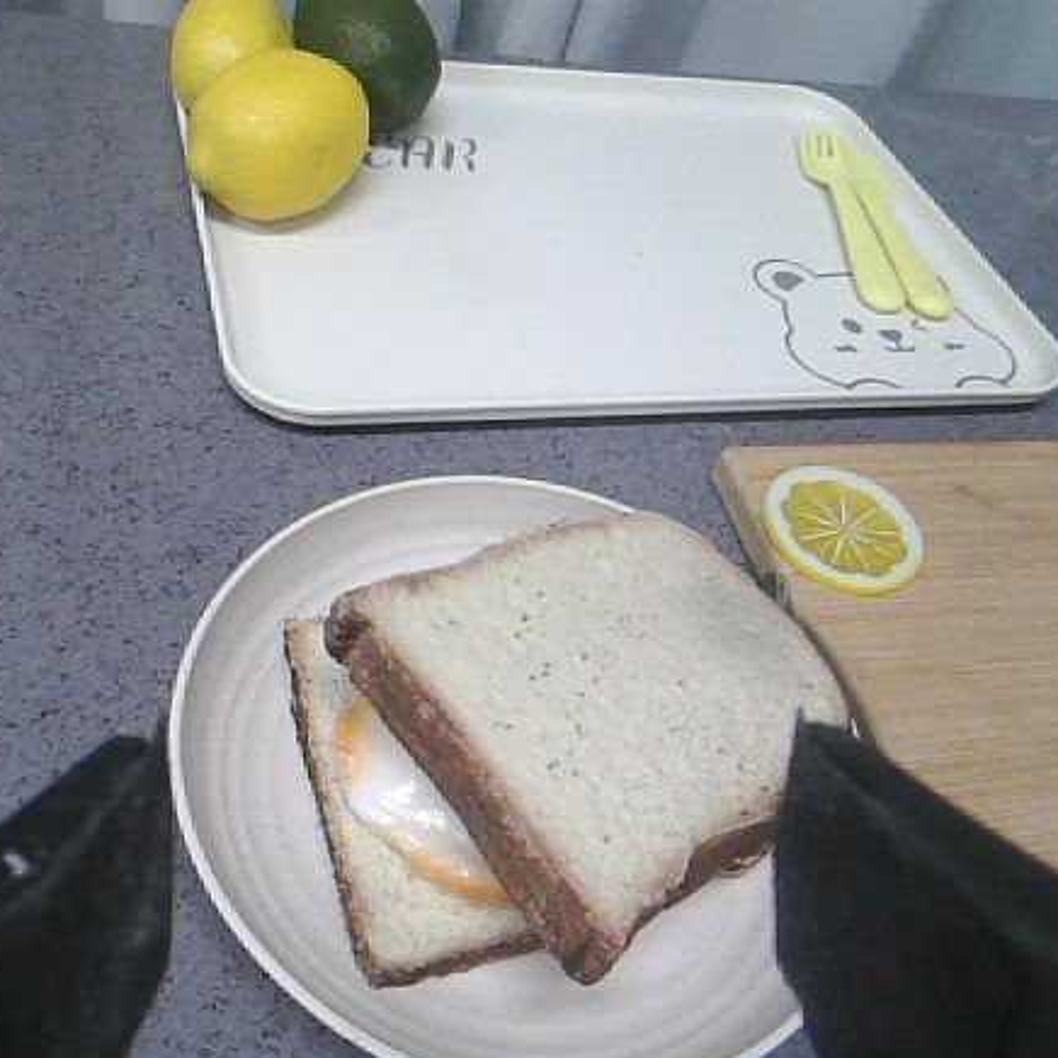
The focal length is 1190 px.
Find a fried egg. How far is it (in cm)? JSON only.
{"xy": [389, 794], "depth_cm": 31.1}
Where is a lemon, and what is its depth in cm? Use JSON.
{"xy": [833, 520], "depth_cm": 42.9}
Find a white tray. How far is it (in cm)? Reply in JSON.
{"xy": [578, 243], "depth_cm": 55.3}
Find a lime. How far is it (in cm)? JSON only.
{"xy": [384, 47], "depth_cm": 53.4}
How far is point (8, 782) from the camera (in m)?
0.32
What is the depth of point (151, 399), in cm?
43.0
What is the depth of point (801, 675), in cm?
35.2
